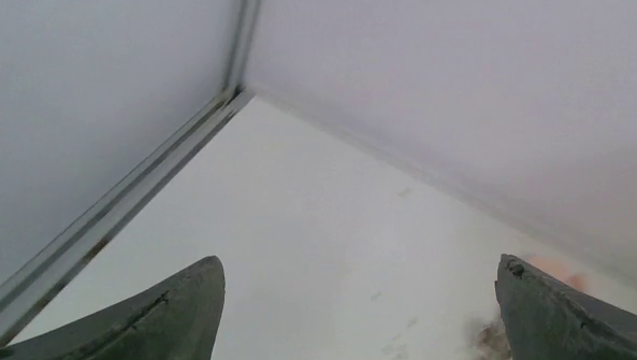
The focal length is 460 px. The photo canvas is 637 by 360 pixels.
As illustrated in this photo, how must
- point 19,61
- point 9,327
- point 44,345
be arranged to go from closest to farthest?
point 44,345, point 19,61, point 9,327

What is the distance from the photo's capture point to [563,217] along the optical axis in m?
0.710

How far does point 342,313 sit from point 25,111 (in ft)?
1.149

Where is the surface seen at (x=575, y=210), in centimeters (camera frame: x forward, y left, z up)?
(69.7, -41.0, -4.7)

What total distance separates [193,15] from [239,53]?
15.8 cm

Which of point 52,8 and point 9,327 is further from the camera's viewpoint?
point 9,327

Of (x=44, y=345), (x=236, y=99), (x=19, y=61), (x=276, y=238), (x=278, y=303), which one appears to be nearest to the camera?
(x=44, y=345)

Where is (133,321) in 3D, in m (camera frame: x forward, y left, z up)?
(0.096, 0.037, -0.029)

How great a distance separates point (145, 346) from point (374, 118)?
0.656 metres

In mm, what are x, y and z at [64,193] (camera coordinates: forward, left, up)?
(494, 256, -15)

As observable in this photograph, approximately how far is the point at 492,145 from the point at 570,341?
0.640m

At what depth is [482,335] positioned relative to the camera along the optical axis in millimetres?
547

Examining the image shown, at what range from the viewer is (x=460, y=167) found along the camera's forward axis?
28.55 inches

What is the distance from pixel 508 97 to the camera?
63.7cm

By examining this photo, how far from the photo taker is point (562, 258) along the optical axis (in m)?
0.709

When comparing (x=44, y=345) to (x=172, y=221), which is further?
(x=172, y=221)

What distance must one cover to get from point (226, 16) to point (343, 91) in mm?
195

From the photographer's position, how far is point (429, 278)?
589 mm

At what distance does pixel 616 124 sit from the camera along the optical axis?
0.603 metres

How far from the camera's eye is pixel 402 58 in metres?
0.662

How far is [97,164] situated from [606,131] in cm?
65.0

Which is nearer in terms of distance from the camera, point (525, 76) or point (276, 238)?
point (276, 238)

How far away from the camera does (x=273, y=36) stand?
28.06 inches
